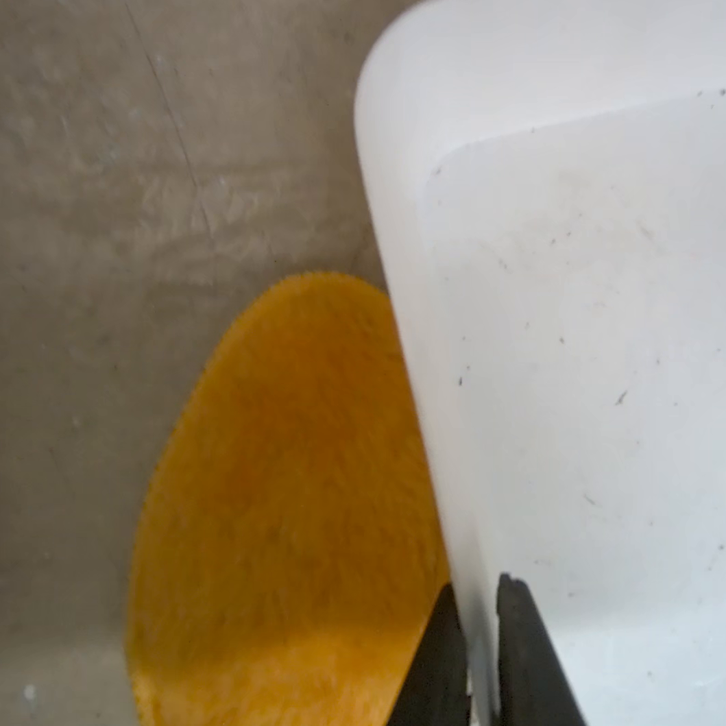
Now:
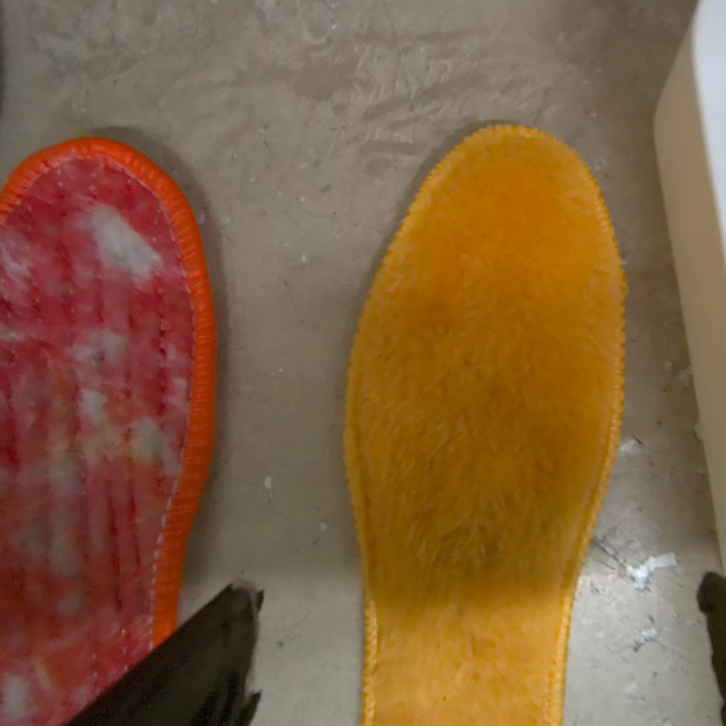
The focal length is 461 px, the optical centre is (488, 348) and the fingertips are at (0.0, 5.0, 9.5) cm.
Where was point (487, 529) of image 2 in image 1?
[300, 720]
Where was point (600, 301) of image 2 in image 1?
[419, 462]
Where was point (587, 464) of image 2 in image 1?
[409, 640]
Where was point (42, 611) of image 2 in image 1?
out of view
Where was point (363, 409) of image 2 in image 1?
[146, 604]
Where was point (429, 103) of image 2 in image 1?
[232, 241]
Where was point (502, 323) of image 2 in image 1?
[313, 490]
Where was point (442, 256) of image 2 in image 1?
[243, 420]
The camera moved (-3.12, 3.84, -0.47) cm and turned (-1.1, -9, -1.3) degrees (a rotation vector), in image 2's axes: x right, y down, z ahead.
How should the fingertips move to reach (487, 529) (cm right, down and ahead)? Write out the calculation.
Same point in image 1: (300, 720)
Lens distortion: small
Without the rotation = (300, 720) rotated by (1.1, 9, 1.3) degrees = (374, 684)
Disparity in y = 684 − 529 = 155 px
Pixels from centre = 684 − 348 = 336 px
Depth = (focal length × move down − pixels from centre × move ahead) ÷ disparity = (461 × 3.84 − 336 × (-0.47)) ÷ 155 = (1770.24 − (-157.92)) ÷ 155 = 1928.16 ÷ 155 = 12.4 cm
Right of the camera ≈ 0.0 cm
Down from the camera ≈ 4.6 cm
From the fingertips = (right, down, depth) − fingertips = (0.0, 4.6, 12.4) − (0.0, 5.0, 9.5) = (0.0, -0.4, 2.9) cm
Between the fingers? no
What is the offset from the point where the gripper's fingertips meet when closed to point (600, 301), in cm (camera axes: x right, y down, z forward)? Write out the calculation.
Same point in image 1: (419, 462)
Lens distortion: small
Without the rotation = (419, 462) rotated by (1.1, 9, 1.3) degrees = (490, 451)
Disparity in y = 451 − 301 = 150 px
Pixels from centre = 451 − 348 = 103 px
Depth = (focal length × move down − pixels from centre × move ahead) ÷ disparity = (461 × 3.84 − 103 × (-0.47)) ÷ 150 = (1770.24 − (-48.41)) ÷ 150 = 1818.65 ÷ 150 = 12.1 cm
Right of the camera = (x − centre x) × depth ÷ focal length = (600 − 488) × 12.1 ÷ 461 = 2.9 cm
Down from the camera = (y − centre y) × depth ÷ focal length = (301 − 348) × 12.1 ÷ 461 = -1.2 cm
From the fingertips = (right, down, depth) − fingertips = (2.9, -1.2, 12.1) − (0.0, 5.0, 9.5) = (2.9, -6.2, 2.6) cm
Between the fingers? no
